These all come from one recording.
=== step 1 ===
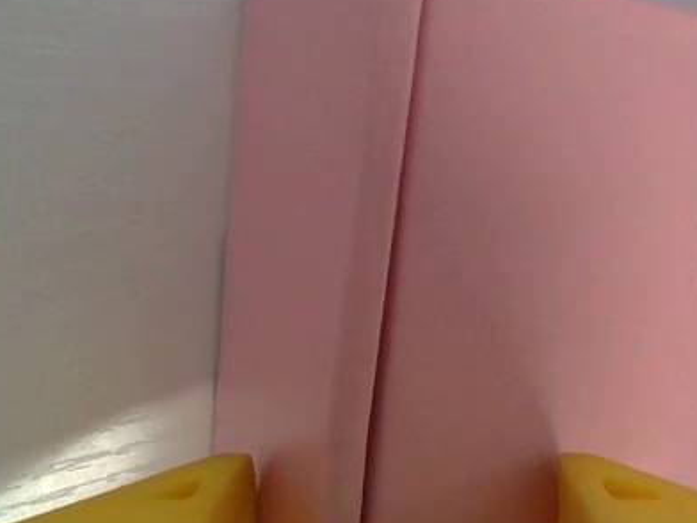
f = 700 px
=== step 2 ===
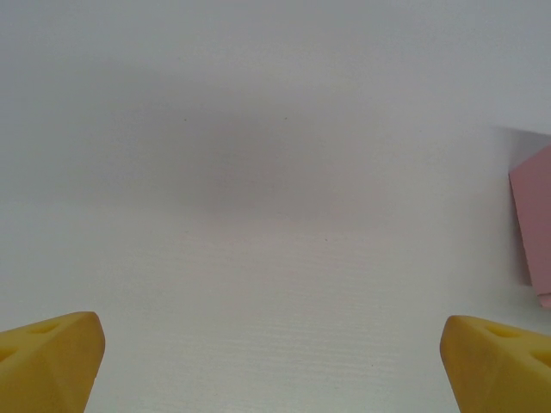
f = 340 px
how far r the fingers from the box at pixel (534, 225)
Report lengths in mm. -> 249 mm
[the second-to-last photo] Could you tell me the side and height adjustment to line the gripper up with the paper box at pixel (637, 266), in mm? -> Right 31 mm, up 24 mm
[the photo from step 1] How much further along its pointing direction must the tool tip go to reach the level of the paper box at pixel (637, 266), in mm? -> 18 mm
